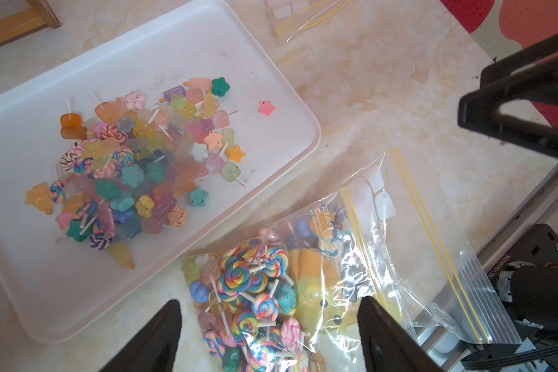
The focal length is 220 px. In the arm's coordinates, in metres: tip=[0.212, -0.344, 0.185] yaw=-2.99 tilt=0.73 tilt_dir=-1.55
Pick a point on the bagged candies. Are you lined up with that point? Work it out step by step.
Bagged candies: pixel (249, 280)
Going straight down, the gripper lands at: (251, 273)
Gap right in the image ≈ -0.002 m
Gap up in the image ≈ -0.007 m
Image right, in the arm's axes = (cos(yaw), sin(yaw)) = (cos(-2.99), sin(-2.99)) = (-0.989, -0.151)
Image up, in the arm's axes = (-sin(yaw), cos(yaw)) = (0.151, -0.989)
Move = gap right × image right + gap up × image up = -0.002 × (-0.989, -0.151) + (-0.007) × (0.151, -0.989) = (0.001, 0.007) m
Goal = tip + move = (0.212, -0.344) + (0.001, 0.007) = (0.213, -0.337) m
Length of the move = √(0.001² + 0.007²) = 0.007 m
Lined up (within 0.02 m)? 0.007 < 0.02, so yes
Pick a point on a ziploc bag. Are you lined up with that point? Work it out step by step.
Ziploc bag: pixel (330, 263)
Going straight down, the gripper lands at: (251, 273)
Gap right in the image ≈ 0.078 m
Gap up in the image ≈ 0.008 m
Image right, in the arm's axes = (cos(yaw), sin(yaw)) = (cos(-2.99), sin(-2.99)) = (-0.989, -0.151)
Image up, in the arm's axes = (-sin(yaw), cos(yaw)) = (0.151, -0.989)
Move = gap right × image right + gap up × image up = 0.078 × (-0.989, -0.151) + 0.008 × (0.151, -0.989) = (-0.076, -0.020) m
Goal = tip + move = (0.212, -0.344) + (-0.076, -0.020) = (0.136, -0.364) m
Length of the move = √((-0.076)² + (-0.020)²) = 0.079 m
Lined up (within 0.02 m)? 0.079 ≥ 0.02, so no
